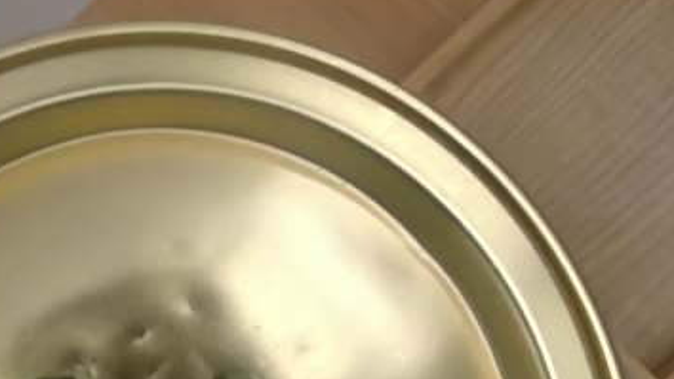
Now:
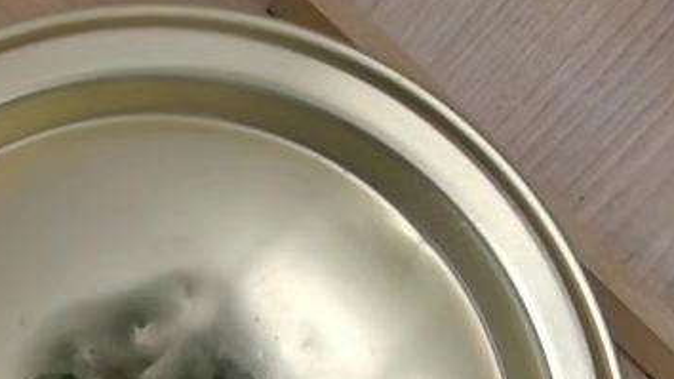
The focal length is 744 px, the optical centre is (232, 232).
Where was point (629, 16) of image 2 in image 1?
[610, 145]
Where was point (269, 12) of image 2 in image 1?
hidden
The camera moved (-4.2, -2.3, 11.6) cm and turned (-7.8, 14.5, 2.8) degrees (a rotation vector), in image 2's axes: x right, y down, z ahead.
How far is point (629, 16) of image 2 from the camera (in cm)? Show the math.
Match in image 1: (610, 145)
Lens distortion: small
Corrected for the turn = (610, 145) rotated by (7.8, -14.5, -2.8) degrees = (396, 39)
Shift in x = 396 - 629 = -233 px
Pixels from centre = 396 - 232 = 164 px
Depth = (focal length · move right - pixels from centre · move ahead) / shift = (744 · (-4.2) - 164 · 11.6) / (-233) = (-3124.8 - 1902.4) / (-233) = -5027.2 / (-233) = 21.6 cm
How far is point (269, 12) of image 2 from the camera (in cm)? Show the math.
Match in image 1: hidden, so can't triangulate
Depth ≈ 21.6 cm
